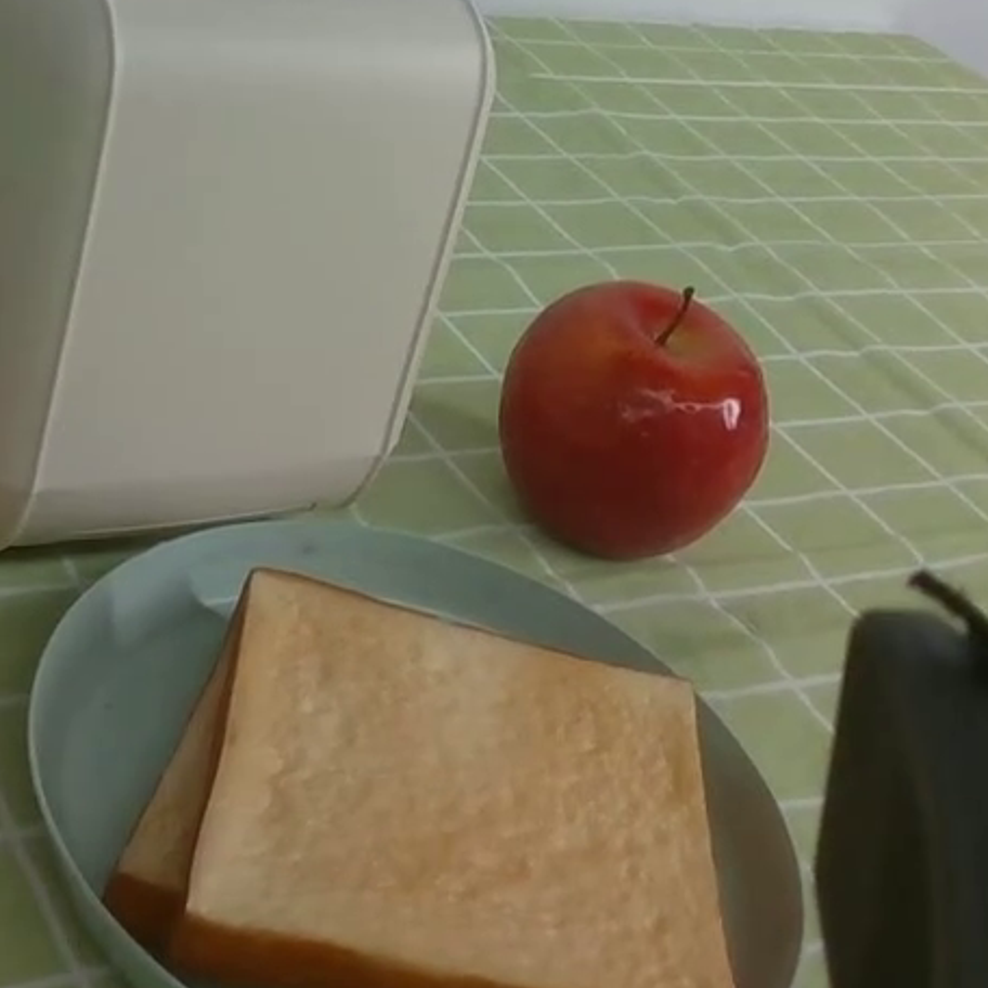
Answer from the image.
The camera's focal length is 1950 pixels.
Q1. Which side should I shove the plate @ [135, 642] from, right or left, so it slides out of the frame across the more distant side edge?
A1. Left.

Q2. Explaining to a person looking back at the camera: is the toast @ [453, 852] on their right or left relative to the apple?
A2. Right.

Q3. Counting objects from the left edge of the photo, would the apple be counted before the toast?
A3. No.

